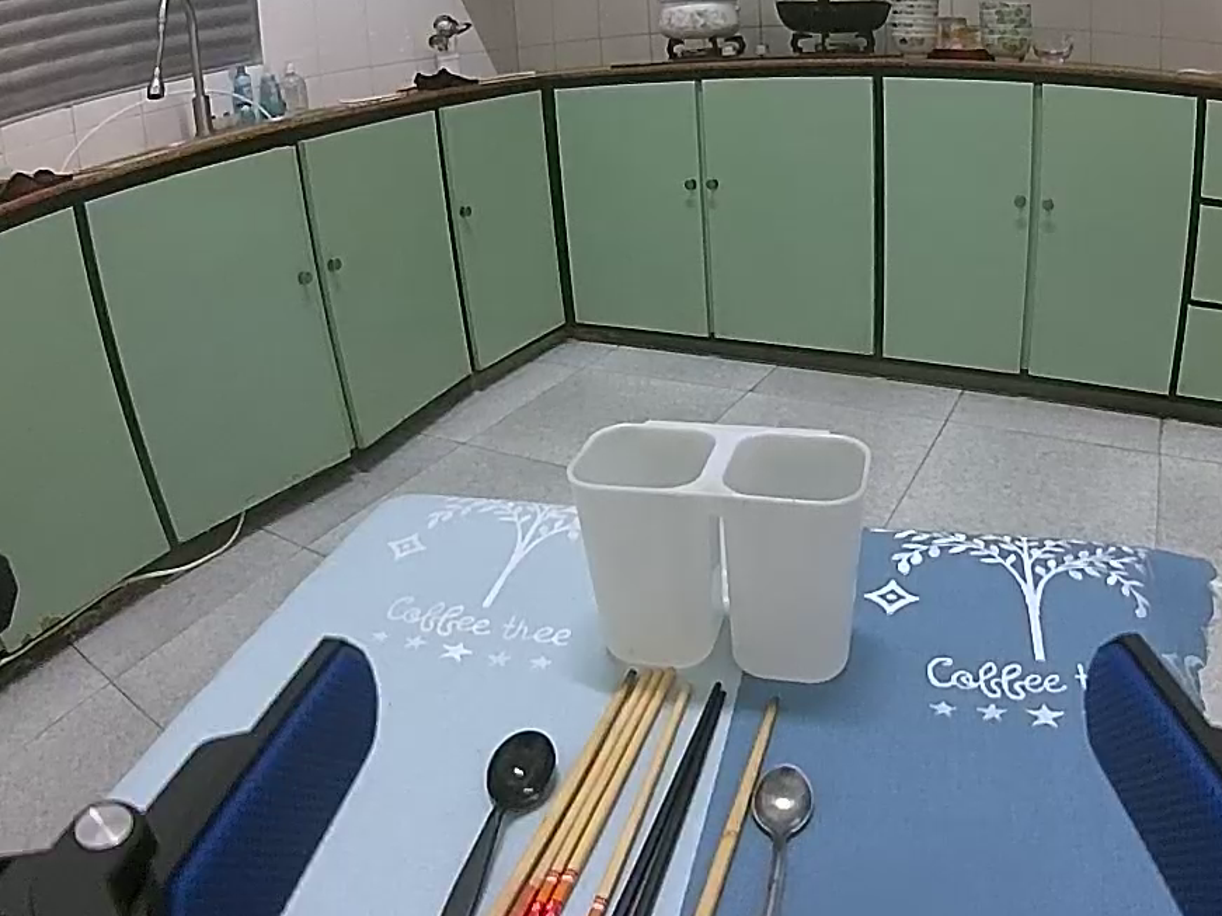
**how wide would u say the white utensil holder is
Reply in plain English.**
5.6 inches or so.

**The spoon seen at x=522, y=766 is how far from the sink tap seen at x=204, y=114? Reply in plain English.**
Looks like 75.8 inches.

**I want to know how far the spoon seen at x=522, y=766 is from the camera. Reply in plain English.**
I'd estimate 15.4 inches.

